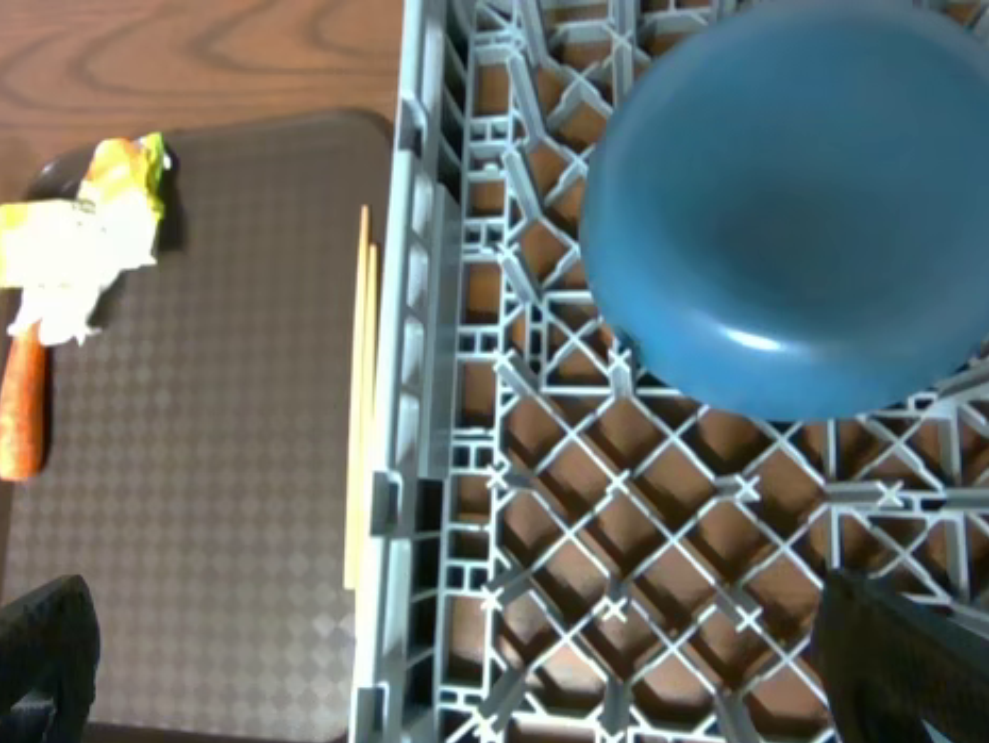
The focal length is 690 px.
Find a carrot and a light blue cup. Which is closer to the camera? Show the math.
Carrot: at (18, 433), depth ≈ 47.0 cm
Light blue cup: at (817, 199), depth ≈ 27.7 cm
Comparison: 27.7 < 47.0
Closer: light blue cup
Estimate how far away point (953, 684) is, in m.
0.069
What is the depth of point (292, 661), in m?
0.412
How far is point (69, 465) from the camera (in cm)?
47.8
